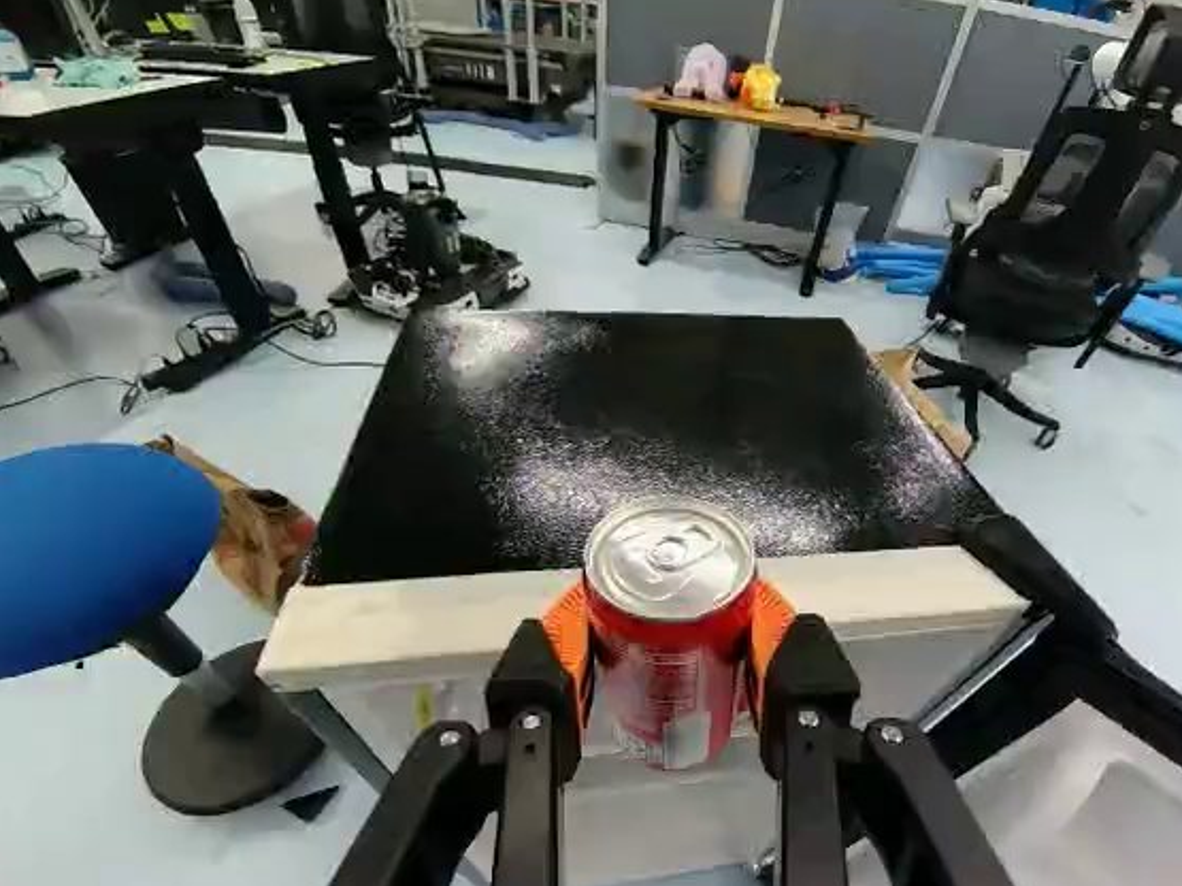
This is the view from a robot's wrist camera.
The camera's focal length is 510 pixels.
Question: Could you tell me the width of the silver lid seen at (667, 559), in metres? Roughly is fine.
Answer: 0.06 m

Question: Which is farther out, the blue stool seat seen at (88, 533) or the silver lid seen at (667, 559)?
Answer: The blue stool seat

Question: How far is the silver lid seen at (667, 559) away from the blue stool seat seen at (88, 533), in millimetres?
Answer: 712 mm

